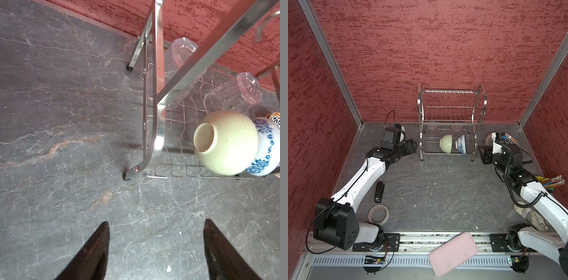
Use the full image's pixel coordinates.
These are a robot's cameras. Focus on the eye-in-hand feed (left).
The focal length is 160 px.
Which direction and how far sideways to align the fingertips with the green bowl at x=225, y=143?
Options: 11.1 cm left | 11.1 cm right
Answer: 11.1 cm right
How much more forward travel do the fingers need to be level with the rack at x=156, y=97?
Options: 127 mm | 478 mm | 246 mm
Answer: 127 mm
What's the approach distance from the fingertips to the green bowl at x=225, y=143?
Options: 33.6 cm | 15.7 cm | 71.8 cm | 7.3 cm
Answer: 15.7 cm
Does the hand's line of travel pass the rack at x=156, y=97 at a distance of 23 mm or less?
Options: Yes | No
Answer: No
